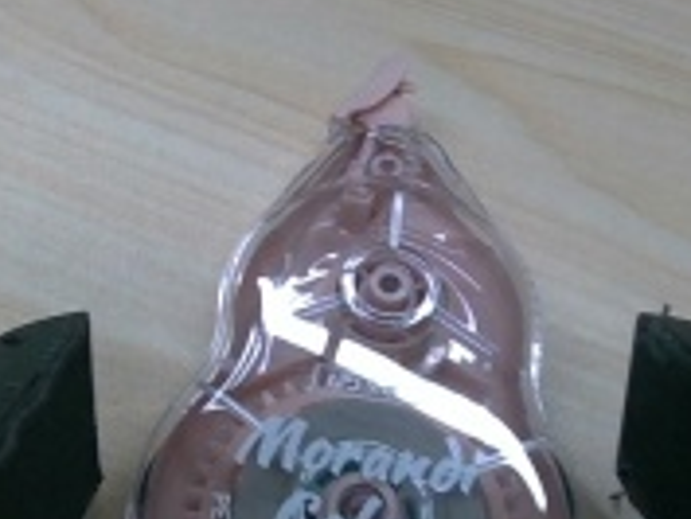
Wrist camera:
point (25, 411) distance from viewpoint = 71 mm
depth of point (673, 119) = 147 mm
camera depth of point (228, 423) = 97 mm
point (314, 150) depth = 137 mm
